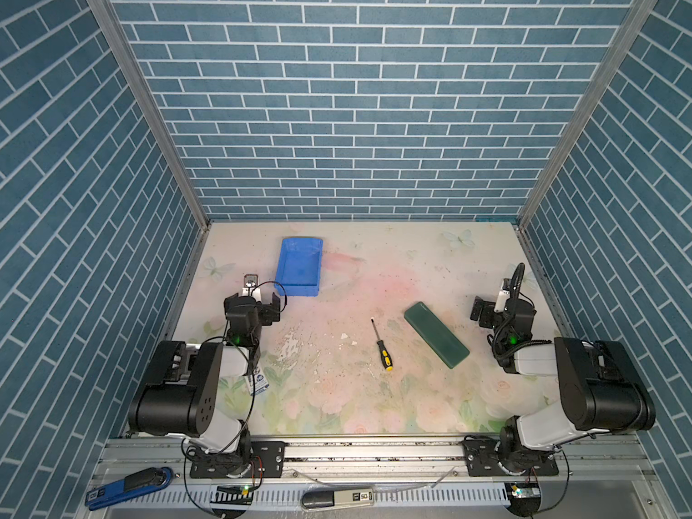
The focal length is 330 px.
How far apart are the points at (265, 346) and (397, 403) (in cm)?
38.2
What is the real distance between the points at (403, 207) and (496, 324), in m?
0.553
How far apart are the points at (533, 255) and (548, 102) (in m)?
0.523
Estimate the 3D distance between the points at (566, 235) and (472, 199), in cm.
31.3
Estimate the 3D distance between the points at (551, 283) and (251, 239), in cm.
103.7
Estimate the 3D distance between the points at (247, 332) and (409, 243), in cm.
65.3
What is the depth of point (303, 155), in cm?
105.9
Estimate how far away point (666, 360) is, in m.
0.703
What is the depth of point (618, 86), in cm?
83.4
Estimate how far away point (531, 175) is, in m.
1.122
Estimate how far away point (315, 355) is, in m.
0.913
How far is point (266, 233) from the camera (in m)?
1.203
